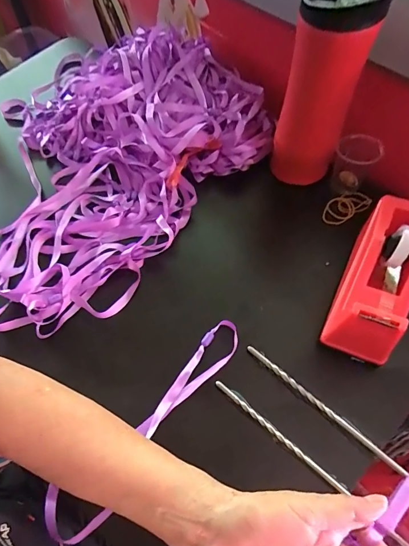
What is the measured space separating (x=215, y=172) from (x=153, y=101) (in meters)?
0.131

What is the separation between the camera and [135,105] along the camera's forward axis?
1.766 ft

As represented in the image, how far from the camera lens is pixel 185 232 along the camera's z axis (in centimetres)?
48.7

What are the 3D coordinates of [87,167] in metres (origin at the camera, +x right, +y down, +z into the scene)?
(-0.167, -0.145, 0.516)

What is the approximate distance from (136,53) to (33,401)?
1.686ft

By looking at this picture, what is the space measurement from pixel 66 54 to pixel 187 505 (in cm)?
80.6

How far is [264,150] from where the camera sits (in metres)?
0.518

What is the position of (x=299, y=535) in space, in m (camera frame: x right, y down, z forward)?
(0.063, 0.175, 0.227)

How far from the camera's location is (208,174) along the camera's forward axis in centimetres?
51.5

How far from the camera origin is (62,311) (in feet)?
1.292

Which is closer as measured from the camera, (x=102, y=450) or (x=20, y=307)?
(x=102, y=450)

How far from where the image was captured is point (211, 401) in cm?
34.3

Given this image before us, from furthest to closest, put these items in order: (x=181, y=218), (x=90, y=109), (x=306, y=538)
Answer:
(x=90, y=109) > (x=181, y=218) > (x=306, y=538)

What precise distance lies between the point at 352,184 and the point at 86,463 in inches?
17.57

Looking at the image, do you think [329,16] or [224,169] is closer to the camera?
[329,16]

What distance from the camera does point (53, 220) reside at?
0.470m

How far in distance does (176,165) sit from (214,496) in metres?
0.381

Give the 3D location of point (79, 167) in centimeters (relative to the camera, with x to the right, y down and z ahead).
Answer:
(-18.1, -14.7, 52.3)

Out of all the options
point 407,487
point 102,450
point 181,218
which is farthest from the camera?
point 181,218

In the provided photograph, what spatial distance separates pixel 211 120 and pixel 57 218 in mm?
239

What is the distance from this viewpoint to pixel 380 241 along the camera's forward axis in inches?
14.61

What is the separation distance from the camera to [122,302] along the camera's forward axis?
40.0 centimetres

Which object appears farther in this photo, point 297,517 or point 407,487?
point 407,487
